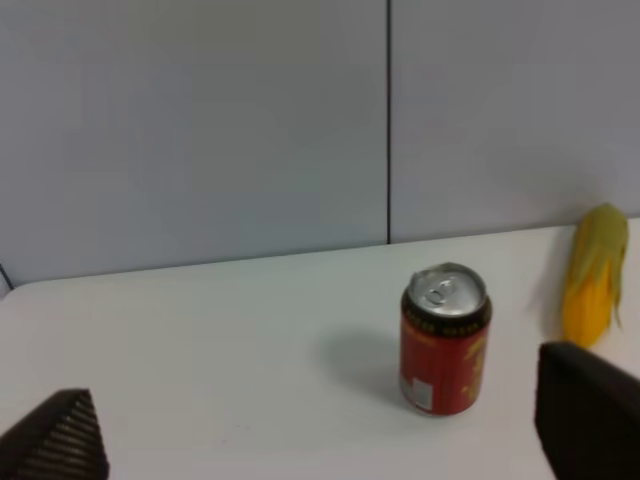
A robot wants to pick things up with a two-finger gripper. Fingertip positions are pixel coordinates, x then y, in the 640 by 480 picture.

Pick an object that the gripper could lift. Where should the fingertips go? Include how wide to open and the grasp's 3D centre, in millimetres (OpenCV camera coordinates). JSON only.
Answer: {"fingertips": [[385, 313], [504, 332]], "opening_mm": 83, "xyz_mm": [84, 57, 429]}

